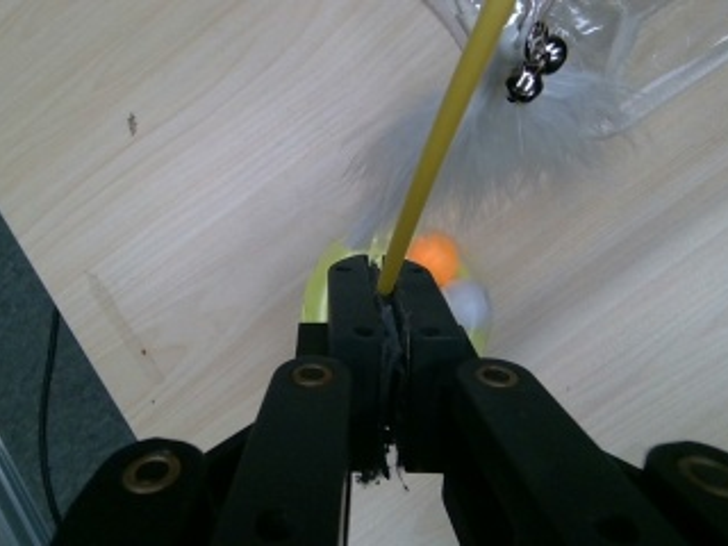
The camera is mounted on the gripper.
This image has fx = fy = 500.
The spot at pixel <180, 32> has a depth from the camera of 32.7 cm.
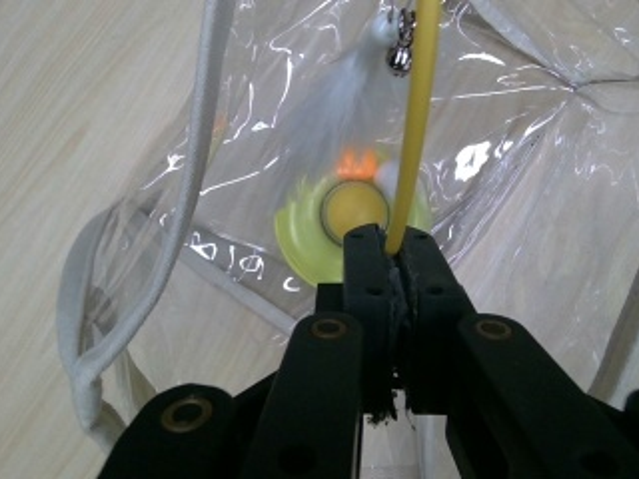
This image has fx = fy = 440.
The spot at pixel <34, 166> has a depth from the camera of 30.7 cm.
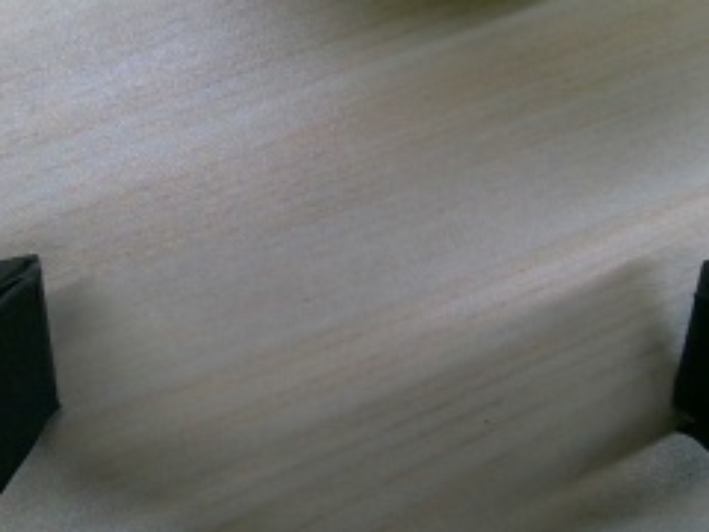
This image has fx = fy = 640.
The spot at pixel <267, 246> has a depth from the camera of 10.0 cm.
